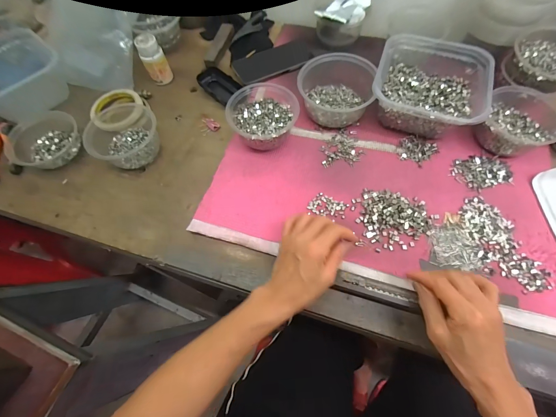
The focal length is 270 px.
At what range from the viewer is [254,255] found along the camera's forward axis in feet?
1.313

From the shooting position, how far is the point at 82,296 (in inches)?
30.75

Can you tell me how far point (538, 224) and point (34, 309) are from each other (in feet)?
3.226

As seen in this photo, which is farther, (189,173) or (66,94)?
(66,94)

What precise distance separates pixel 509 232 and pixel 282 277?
1.090 ft

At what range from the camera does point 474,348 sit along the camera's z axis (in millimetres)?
259

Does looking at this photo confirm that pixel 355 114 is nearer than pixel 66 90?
Yes

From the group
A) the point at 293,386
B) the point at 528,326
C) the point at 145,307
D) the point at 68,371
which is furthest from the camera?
the point at 145,307

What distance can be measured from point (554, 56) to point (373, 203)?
38.0 centimetres

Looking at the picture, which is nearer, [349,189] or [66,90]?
[349,189]

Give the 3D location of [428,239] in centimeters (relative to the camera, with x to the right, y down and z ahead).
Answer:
(21.7, 4.4, 39.1)

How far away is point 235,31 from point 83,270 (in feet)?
3.172

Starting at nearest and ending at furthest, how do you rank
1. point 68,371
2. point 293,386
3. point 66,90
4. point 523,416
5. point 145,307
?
1. point 523,416
2. point 68,371
3. point 293,386
4. point 66,90
5. point 145,307

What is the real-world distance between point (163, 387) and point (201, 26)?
0.714 metres

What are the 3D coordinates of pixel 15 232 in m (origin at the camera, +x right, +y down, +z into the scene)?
(-1.079, 0.098, 1.111)

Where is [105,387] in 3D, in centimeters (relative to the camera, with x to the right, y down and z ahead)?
(-29.7, 30.9, 46.7)

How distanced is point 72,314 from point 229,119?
0.751m

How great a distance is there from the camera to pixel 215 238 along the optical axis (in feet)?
1.340

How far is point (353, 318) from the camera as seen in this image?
360 mm

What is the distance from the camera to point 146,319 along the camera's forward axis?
0.995 meters

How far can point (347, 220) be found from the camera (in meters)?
0.410

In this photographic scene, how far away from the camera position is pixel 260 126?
460 mm

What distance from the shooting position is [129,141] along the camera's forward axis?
0.480 m
